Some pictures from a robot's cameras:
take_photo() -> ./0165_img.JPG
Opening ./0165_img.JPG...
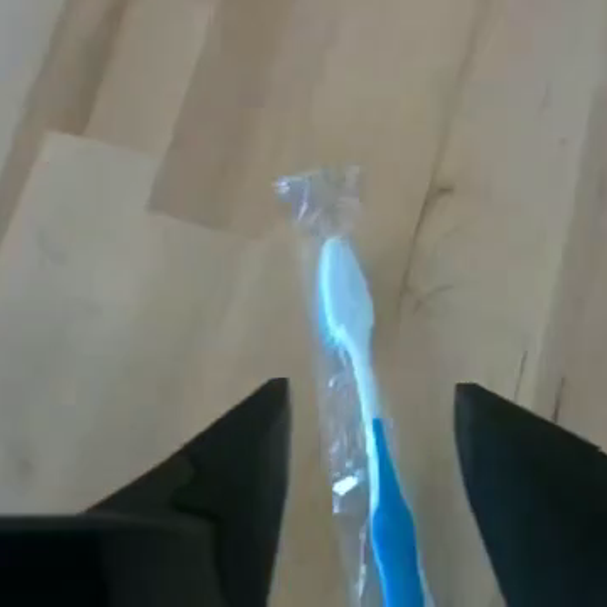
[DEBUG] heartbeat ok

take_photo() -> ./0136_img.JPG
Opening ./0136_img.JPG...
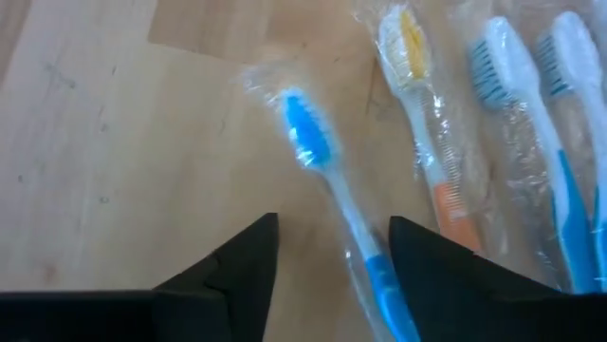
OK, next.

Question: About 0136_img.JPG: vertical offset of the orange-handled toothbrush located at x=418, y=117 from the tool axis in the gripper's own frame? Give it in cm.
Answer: up 3.7 centimeters

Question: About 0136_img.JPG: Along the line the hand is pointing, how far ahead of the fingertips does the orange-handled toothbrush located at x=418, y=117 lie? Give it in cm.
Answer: around 1.1 centimeters

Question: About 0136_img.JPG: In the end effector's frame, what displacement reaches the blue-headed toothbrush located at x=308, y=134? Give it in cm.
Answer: left 0.9 centimeters, up 3.2 centimeters, forward 0.8 centimeters

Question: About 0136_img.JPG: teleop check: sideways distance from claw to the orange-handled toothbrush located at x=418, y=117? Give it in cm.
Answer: right 2.9 centimeters

